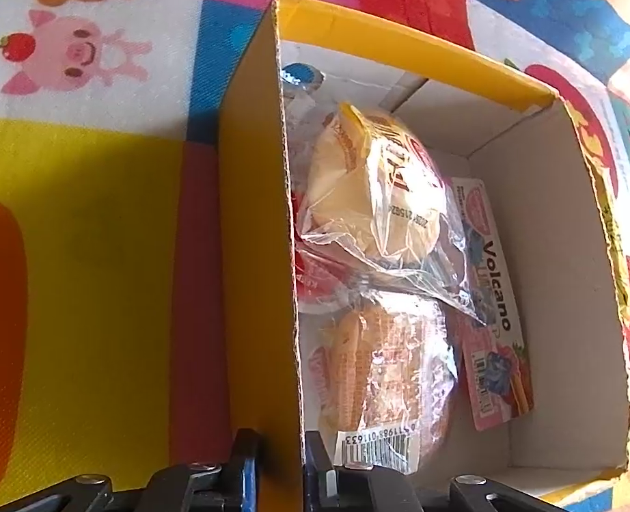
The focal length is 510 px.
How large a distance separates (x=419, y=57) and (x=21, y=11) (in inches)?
7.45

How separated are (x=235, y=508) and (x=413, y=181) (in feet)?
0.408

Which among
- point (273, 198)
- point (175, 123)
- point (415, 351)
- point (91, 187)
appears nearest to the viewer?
point (273, 198)

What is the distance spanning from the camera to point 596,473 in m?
0.178

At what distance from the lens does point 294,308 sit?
0.122 m

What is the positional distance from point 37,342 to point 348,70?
0.513ft

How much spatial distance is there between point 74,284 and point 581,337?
0.212 meters

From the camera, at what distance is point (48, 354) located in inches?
6.52

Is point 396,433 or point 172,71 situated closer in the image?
point 396,433

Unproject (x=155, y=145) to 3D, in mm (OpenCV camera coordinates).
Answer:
(-69, -50, 213)

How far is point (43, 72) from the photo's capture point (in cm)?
19.9

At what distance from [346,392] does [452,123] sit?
0.137m

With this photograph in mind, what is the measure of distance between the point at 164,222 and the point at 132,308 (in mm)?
39

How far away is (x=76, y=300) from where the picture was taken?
17.7 centimetres

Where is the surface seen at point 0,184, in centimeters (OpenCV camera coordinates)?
(-12.5, -3.2, 17.6)

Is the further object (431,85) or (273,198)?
(431,85)

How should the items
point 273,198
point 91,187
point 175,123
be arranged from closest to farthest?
1. point 273,198
2. point 91,187
3. point 175,123

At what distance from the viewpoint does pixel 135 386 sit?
178 millimetres

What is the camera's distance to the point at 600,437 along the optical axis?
0.184 m

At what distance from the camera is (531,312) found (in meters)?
0.227

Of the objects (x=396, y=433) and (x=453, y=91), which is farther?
(x=453, y=91)

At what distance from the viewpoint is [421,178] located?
0.586ft

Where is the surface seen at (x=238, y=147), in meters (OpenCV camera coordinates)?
(-0.027, -0.040, 0.181)
